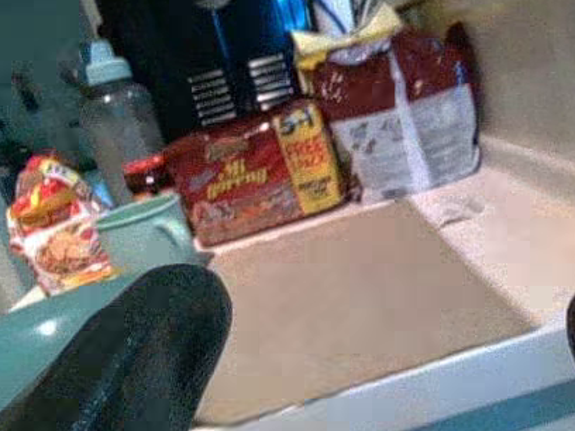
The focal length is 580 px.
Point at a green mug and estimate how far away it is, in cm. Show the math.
Pixel: (144, 234)
Opposite edges: (106, 250), (188, 228)
Size in the image = √((188 − 106)² + (250 − 228)²) = 85 px
Real size ≈ 7.5 cm
Distance = focal length × real size ÷ size in the image = 580 × 7.5 ÷ 85 = 51.2 cm
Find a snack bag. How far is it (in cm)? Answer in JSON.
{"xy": [54, 213], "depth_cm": 61.5}
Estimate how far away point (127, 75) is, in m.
0.724
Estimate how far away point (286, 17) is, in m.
0.790
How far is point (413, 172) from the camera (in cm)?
62.3
